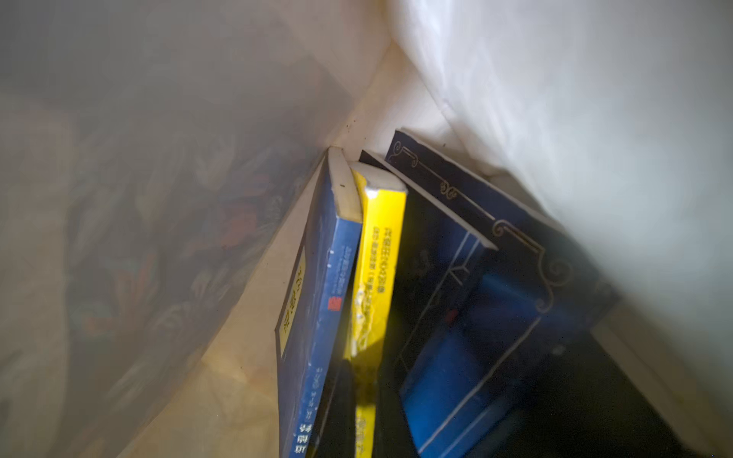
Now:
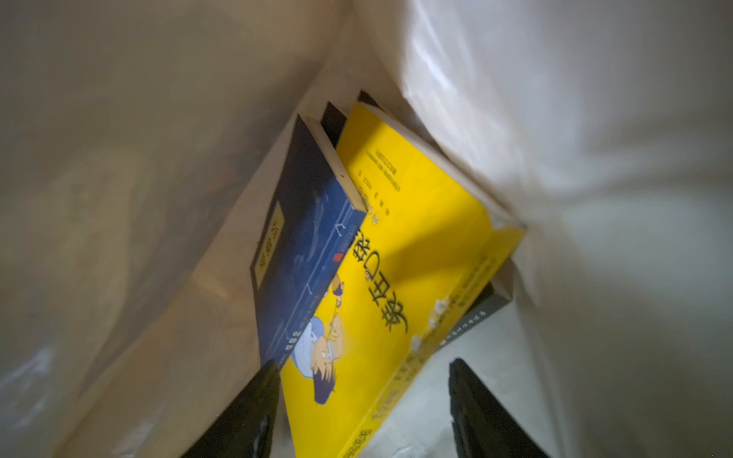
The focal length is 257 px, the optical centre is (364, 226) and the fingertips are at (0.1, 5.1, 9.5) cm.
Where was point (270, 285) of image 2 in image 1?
[290, 353]
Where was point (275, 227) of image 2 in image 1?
[300, 277]
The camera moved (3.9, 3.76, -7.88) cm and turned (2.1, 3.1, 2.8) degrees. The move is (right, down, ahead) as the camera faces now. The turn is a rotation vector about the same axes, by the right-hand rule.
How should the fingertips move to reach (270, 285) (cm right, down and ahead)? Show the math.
Match in image 1: (290, 353)
Lens distortion: small
With the camera's turn undone = (290, 353) rotated by (-2.1, -3.1, -2.8) degrees = (280, 371)
Shift in y = 371 - 285 = 86 px
Pixels from centre = 371 - 226 = 145 px
Depth = (focal length * move down - pixels from centre * move ahead) / shift = (257 * 3.76 - 145 * (-7.88)) / 86 = (966.32 - (-1142.6)) / 86 = 2108.92 / 86 = 24.5 cm
Right of the camera ≈ -9.0 cm
Down from the camera ≈ 5.3 cm
Offset = (right, down, depth) - fingertips = (-9.0, 5.3, 24.5) - (0.1, 5.1, 9.5) = (-9.1, 0.2, 15.0) cm
Between the fingers? no
